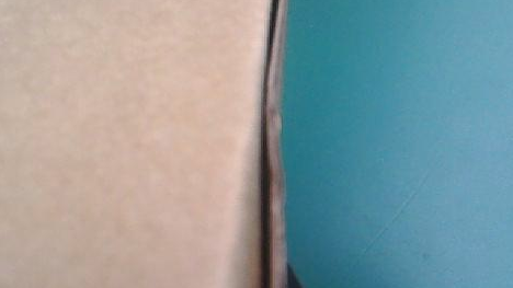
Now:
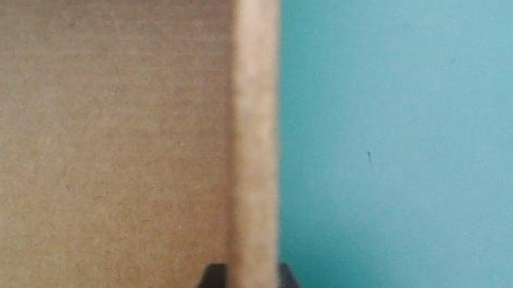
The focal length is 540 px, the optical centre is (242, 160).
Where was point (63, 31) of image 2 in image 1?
out of view
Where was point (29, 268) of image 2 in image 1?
out of view
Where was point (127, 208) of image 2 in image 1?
out of view
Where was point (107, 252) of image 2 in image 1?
out of view
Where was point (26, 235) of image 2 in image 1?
out of view
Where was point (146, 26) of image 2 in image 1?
out of view
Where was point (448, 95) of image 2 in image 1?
out of view
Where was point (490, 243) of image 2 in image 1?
out of view
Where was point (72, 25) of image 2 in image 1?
out of view
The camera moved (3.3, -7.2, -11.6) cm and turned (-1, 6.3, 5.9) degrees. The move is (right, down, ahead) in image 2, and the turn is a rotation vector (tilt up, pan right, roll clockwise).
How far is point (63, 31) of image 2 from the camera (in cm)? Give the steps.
Same point in image 1: out of view, so can't triangulate
Depth by eye ~ 15.2 cm
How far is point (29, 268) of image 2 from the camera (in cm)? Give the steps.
Same point in image 1: out of view, so can't triangulate
Depth by eye ~ 15.9 cm
